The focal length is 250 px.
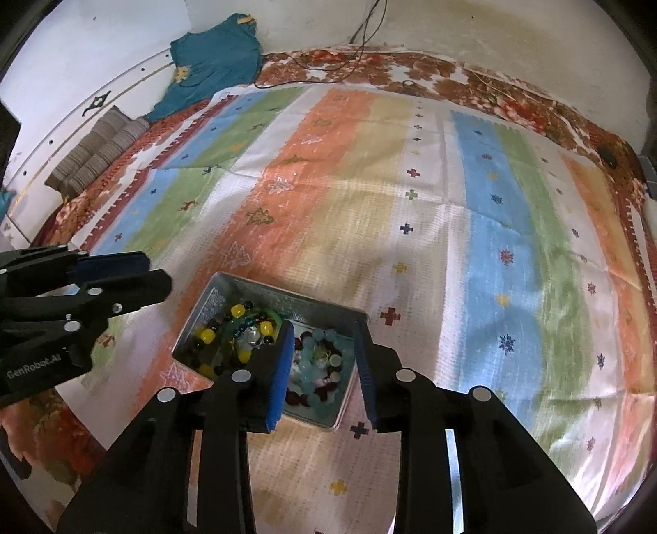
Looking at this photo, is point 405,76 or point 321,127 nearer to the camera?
point 321,127

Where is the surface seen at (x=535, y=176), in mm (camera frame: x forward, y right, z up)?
(353, 416, 185)

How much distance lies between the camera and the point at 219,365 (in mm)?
217

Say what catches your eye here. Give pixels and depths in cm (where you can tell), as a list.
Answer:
- tin [288, 294]: 19.8 cm
- pale blue bracelet [312, 366]

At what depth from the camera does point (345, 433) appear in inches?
7.20

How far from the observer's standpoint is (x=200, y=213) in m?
0.34

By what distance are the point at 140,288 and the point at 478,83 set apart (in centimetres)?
92.3

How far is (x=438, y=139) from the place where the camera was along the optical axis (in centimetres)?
39.9

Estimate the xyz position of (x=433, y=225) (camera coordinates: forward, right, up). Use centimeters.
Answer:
(29.3, 13.1, 5.4)

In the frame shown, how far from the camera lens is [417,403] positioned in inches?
2.60

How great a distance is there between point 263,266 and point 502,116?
74.1cm

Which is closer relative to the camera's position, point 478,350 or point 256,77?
point 478,350

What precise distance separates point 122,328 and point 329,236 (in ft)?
0.97

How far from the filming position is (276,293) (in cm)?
20.5

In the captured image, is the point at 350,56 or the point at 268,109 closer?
the point at 268,109

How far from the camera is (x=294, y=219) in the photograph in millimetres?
321

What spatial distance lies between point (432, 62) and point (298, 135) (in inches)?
24.03

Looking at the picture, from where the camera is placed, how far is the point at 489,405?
0.06m
